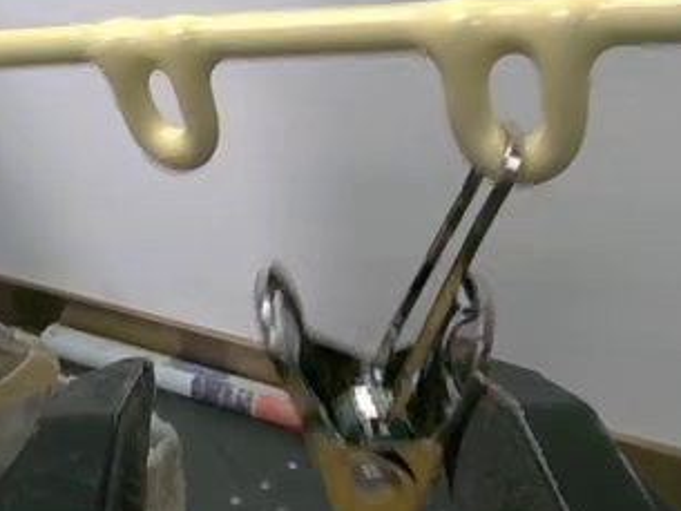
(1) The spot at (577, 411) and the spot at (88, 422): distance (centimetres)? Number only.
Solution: 4.6
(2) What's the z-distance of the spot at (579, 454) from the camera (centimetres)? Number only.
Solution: 7.9
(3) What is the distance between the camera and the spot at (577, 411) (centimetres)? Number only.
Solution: 8.5
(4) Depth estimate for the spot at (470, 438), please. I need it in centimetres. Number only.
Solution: 9.7
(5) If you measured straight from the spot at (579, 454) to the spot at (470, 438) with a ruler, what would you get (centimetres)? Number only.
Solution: 1.9
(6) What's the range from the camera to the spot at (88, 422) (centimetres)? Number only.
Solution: 7.8
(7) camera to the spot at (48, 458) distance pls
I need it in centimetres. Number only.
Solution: 7.3
